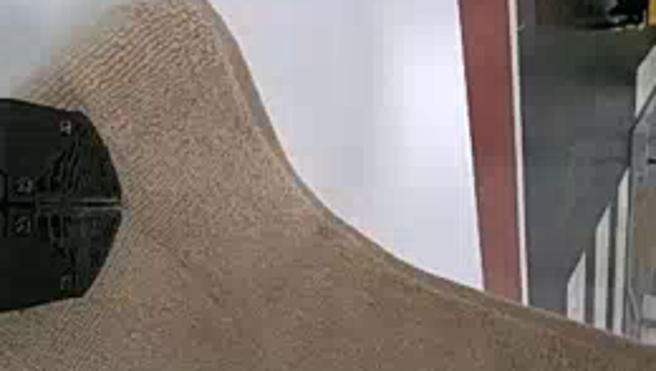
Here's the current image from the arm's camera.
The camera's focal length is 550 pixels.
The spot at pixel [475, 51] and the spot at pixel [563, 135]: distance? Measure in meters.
approximately 1.624 m
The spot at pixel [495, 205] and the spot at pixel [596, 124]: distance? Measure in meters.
approximately 2.198 m
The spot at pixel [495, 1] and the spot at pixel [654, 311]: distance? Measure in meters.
approximately 5.709 m
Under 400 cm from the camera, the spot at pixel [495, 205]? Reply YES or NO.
YES
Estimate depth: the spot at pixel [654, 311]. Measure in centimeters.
approximately 678.5 cm
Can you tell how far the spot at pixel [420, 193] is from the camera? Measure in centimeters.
approximately 42.1 cm
